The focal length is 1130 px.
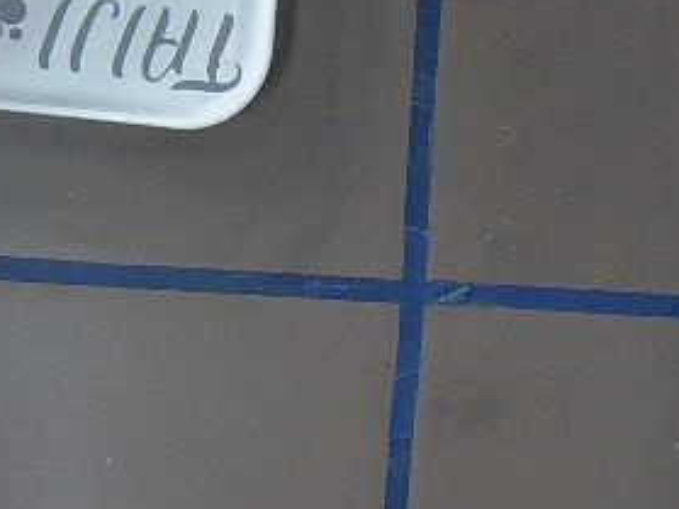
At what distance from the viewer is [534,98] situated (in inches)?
18.30

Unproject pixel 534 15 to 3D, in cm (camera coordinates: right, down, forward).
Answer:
(7.9, -9.7, 46.2)

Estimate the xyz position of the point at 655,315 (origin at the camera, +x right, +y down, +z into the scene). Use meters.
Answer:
(0.133, 0.026, 0.473)

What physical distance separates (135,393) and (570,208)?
0.197 metres

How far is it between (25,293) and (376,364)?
14.7cm

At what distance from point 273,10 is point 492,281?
0.463 ft

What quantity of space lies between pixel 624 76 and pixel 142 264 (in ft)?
0.696

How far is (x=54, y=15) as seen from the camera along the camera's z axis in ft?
1.508

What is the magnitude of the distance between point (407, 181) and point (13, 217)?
161mm

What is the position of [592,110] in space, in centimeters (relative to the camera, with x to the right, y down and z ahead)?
(10.4, -5.9, 46.5)

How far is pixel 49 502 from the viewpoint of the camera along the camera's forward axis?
474 mm

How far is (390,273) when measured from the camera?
1.542 ft

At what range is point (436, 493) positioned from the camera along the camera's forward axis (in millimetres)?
478

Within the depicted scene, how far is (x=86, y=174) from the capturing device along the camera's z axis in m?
0.465

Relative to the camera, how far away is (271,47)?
0.454 m

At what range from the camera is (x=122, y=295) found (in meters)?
0.468

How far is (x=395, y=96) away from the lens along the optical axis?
1.523 feet

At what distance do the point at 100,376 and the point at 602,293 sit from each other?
0.695 feet
